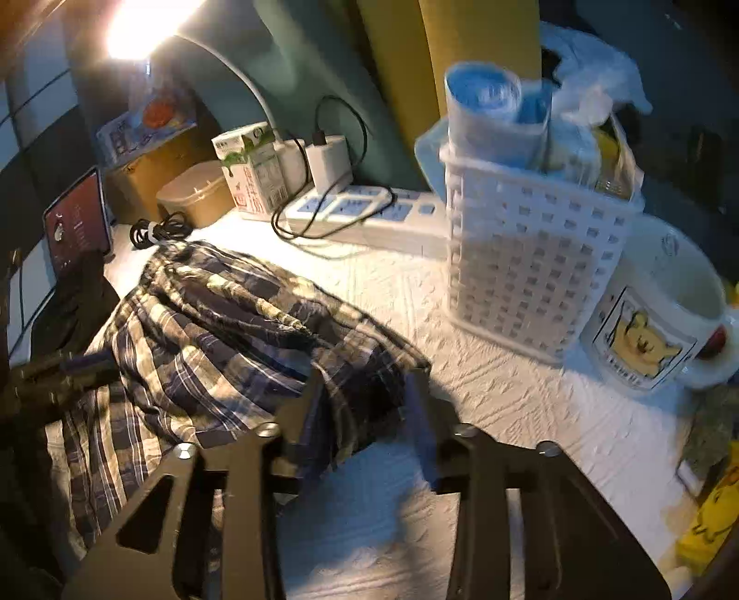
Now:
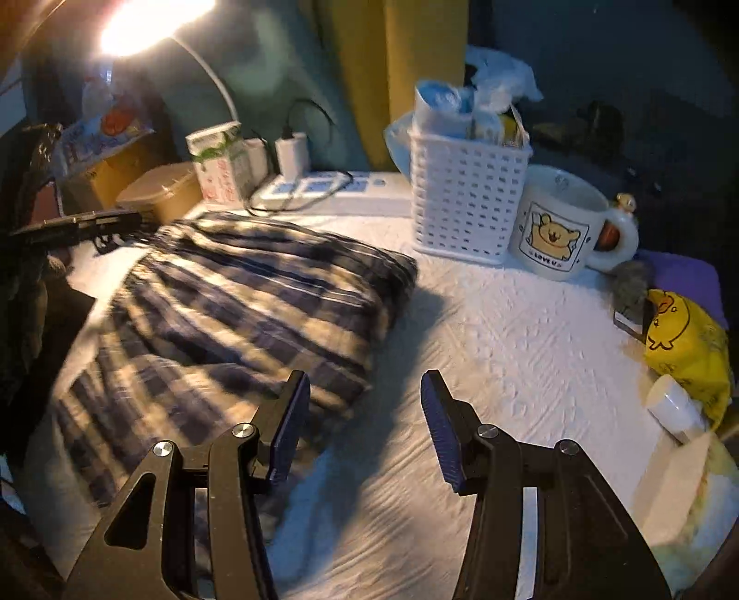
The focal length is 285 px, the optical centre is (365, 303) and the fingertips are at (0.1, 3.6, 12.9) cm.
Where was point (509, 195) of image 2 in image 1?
[594, 275]
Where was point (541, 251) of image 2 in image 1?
[621, 359]
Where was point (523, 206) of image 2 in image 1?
[612, 288]
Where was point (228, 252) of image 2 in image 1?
[196, 314]
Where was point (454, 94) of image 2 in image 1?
[514, 90]
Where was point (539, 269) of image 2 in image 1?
[611, 379]
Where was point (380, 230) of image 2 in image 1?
[413, 277]
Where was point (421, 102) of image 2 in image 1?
[453, 102]
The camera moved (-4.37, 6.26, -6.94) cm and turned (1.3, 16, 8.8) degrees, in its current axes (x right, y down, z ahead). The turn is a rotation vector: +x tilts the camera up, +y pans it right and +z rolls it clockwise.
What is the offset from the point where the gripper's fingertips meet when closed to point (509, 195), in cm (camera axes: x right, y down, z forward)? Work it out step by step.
Same point in image 1: (594, 275)
Lens distortion: too large to triangulate
Estimated depth ≈ 19.6 cm
Right of the camera ≈ 11.6 cm
Down from the camera ≈ -8.7 cm
From the fingertips = (right, down, depth) - fingertips = (11.6, -8.7, 19.6) - (0.1, 3.6, 12.9) = (11.5, -12.3, 6.7) cm
Is that point where the fingertips would close? no
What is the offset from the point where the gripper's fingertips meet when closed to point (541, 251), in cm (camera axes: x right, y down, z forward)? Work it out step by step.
Same point in image 1: (621, 359)
Lens distortion: too large to triangulate
Estimated depth ≈ 22.2 cm
Right of the camera ≈ 16.1 cm
Down from the camera ≈ -4.7 cm
From the fingertips = (right, down, depth) - fingertips = (16.1, -4.7, 22.2) - (0.1, 3.6, 12.9) = (16.0, -8.3, 9.3) cm
Is that point where the fingertips would close? no
